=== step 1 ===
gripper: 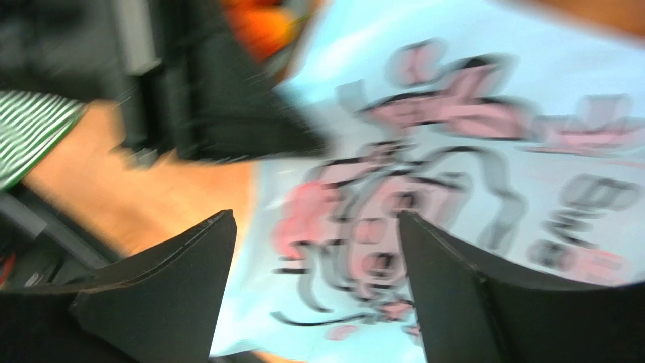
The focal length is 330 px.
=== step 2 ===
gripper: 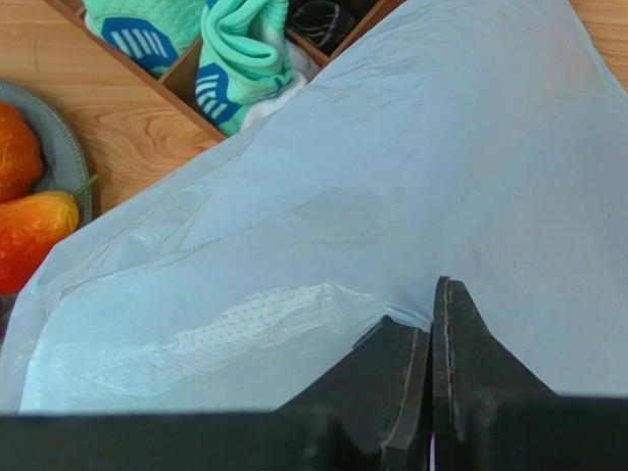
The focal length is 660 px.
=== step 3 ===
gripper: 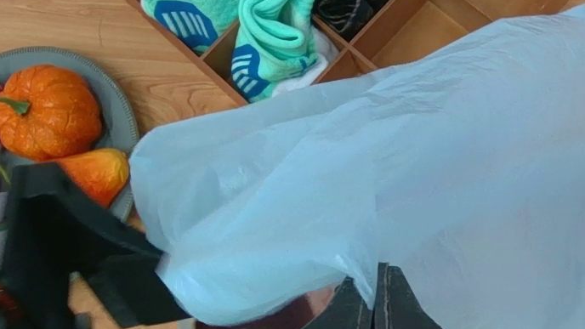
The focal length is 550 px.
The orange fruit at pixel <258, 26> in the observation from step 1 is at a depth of 30.4 cm.
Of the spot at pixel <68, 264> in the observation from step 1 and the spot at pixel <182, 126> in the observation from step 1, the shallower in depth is the spot at pixel <182, 126> in the observation from step 1.
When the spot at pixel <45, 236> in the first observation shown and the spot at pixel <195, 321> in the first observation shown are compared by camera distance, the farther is the spot at pixel <45, 236> in the first observation shown.
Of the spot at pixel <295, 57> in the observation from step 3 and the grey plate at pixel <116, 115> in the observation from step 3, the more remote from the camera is the grey plate at pixel <116, 115> in the observation from step 3.
